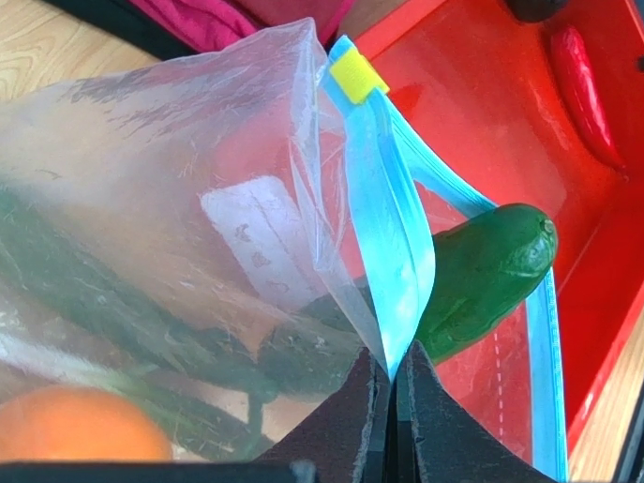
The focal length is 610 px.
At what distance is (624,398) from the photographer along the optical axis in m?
0.565

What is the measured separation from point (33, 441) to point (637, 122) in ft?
1.865

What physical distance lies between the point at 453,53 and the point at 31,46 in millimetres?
306

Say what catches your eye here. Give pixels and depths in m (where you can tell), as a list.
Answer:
- orange fruit (55,433): 0.239 m
- zipper (388,229)
- zip-top bag (71,202)
- long green vegetable (41,265)

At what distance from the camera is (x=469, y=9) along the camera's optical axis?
51.2cm

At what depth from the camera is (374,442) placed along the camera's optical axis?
0.084m

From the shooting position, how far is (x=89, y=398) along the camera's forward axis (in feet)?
0.832

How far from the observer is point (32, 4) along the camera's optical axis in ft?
1.066

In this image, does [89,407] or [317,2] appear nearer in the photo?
[89,407]

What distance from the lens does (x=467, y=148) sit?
0.485 m

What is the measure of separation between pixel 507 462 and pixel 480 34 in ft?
1.640

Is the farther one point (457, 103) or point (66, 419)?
point (457, 103)

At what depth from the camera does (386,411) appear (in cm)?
9.9

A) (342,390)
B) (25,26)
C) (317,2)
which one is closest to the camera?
(342,390)

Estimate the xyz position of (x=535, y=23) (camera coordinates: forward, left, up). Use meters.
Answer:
(0.562, -0.201, 0.204)

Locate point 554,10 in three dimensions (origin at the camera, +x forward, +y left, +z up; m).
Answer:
(0.522, -0.204, 0.202)

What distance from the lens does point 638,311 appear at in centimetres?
44.4

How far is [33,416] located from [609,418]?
501 mm
